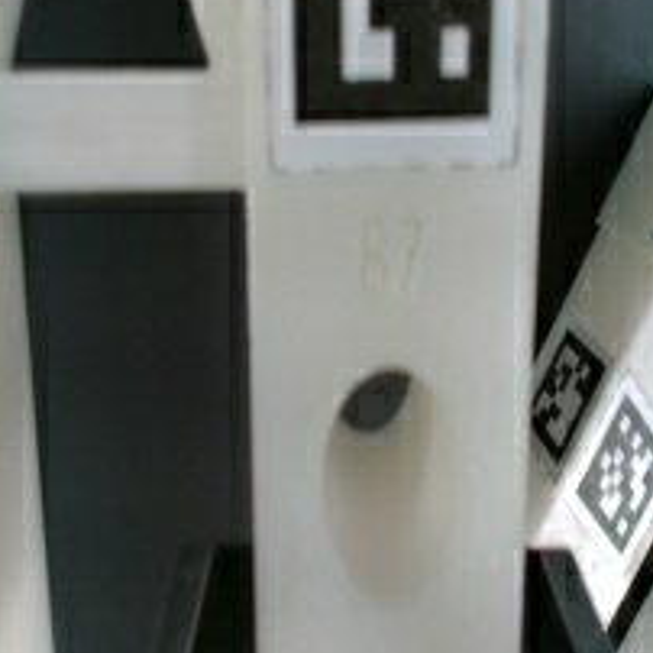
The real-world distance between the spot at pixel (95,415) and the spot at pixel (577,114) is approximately 0.155 metres.
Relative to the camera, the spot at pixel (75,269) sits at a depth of 0.151 metres.
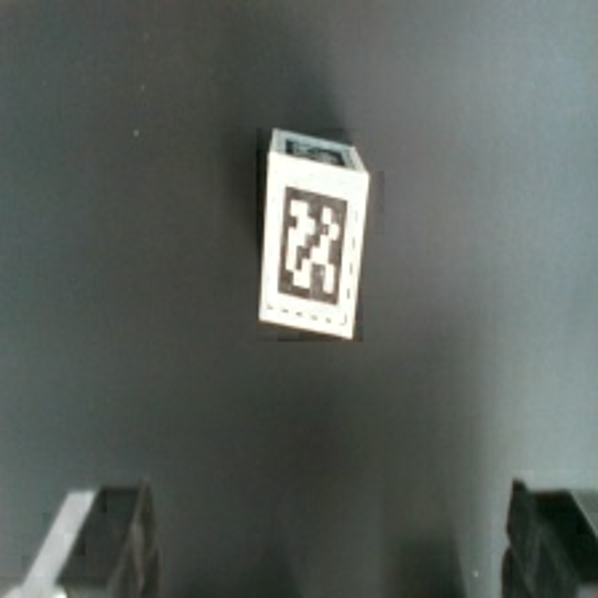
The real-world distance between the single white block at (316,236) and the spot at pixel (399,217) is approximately 0.045 metres.
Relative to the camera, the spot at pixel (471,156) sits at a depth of 0.158 metres.
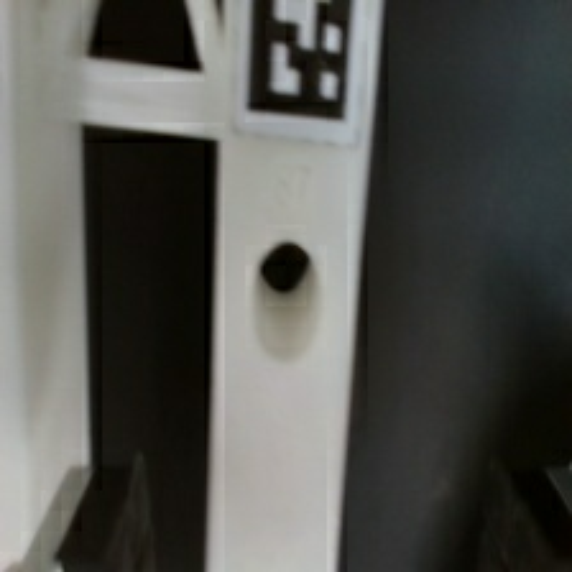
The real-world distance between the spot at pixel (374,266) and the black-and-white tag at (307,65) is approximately 0.048 metres.
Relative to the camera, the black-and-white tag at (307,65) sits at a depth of 0.080 metres.
